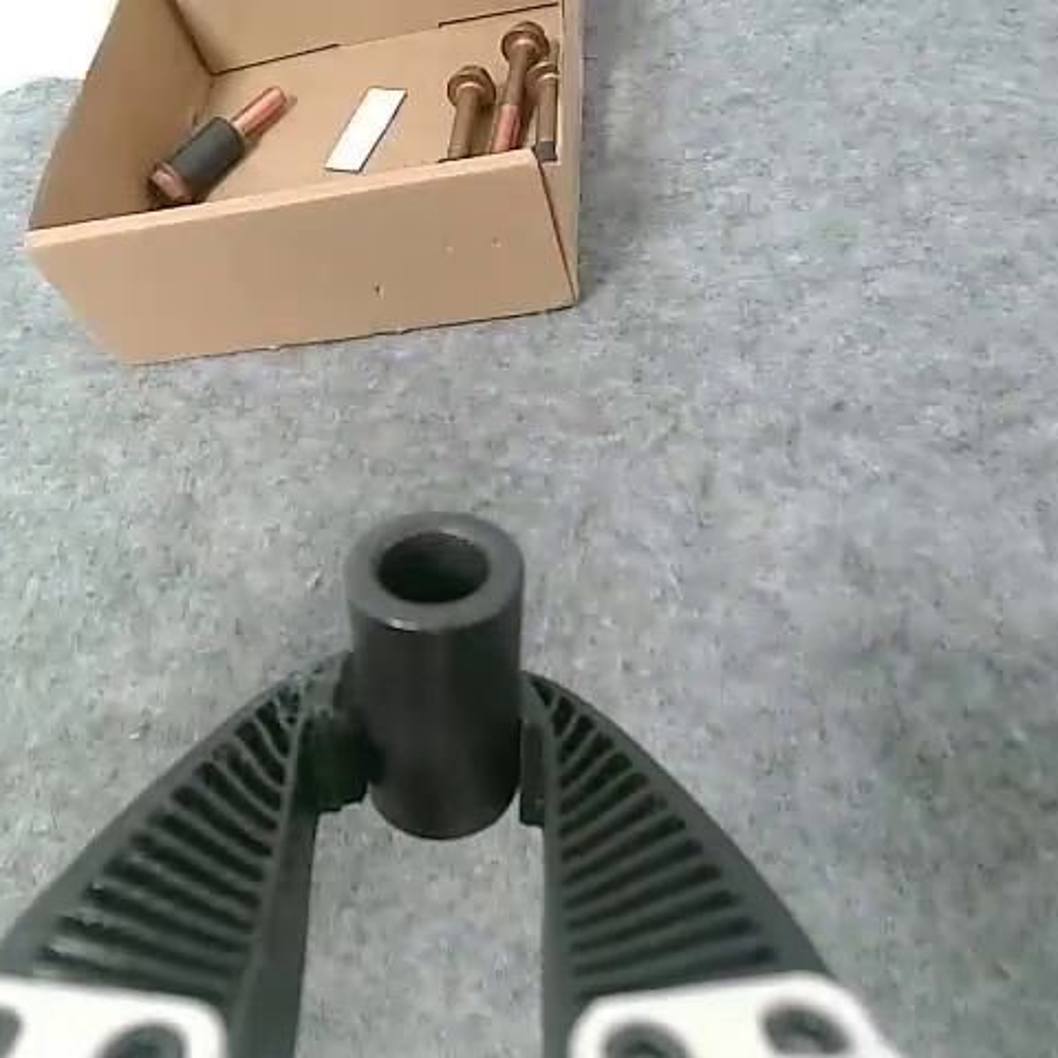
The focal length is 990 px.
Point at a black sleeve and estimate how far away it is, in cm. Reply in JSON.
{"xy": [435, 662], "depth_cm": 11.2}
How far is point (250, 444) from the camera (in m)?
0.362
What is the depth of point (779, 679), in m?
0.273
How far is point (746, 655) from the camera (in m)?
0.278
